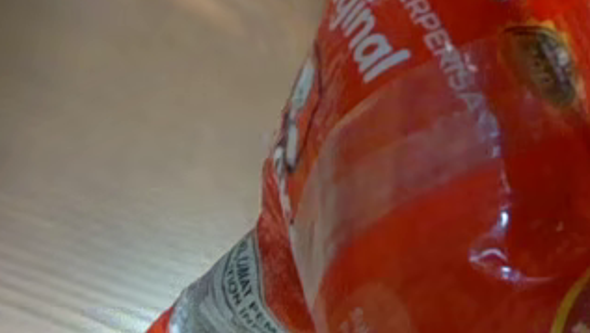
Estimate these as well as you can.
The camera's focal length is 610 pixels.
The distance between the lens and the spot at pixel (x=205, y=10) is 34.8 cm.
From the viewpoint of this photo, the spot at pixel (x=112, y=25) is 34.8 cm away.
The spot at pixel (x=36, y=28) and the spot at pixel (x=205, y=10) sit about 8.7 cm from each other.
The estimated depth of the spot at pixel (x=136, y=324) from the camera is 34.1 cm.
Seen from the camera, the spot at pixel (x=54, y=246) lies at a depth of 34.3 cm.
The depth of the spot at pixel (x=17, y=164) is 34.6 cm.
